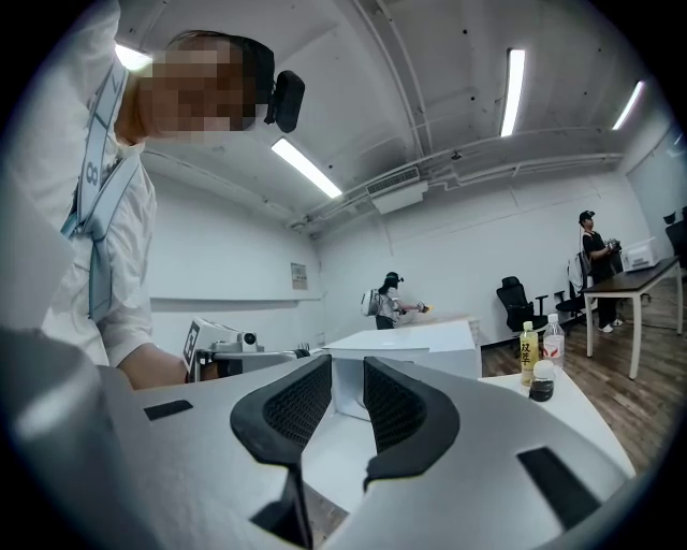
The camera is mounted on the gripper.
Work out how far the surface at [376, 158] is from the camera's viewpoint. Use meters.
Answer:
2.244 meters
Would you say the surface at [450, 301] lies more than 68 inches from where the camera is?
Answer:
yes
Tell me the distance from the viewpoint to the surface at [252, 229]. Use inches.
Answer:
95.2 inches
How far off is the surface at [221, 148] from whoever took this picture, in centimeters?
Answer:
143.0 centimeters
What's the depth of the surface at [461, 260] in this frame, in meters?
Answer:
2.352 meters
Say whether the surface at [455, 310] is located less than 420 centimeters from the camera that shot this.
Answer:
yes
